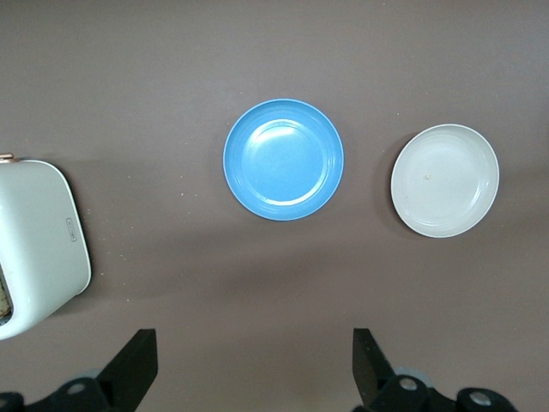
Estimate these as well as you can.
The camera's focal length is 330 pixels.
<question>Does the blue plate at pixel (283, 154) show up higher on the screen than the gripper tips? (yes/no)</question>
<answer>yes</answer>
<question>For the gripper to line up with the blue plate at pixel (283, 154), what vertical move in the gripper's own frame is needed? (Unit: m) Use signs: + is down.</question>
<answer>-0.119</answer>
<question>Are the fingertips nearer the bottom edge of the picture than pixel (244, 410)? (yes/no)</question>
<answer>no</answer>
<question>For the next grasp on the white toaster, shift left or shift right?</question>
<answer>left</answer>
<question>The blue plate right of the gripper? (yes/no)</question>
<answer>yes</answer>
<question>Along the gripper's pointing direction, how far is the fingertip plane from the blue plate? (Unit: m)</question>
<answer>0.406</answer>
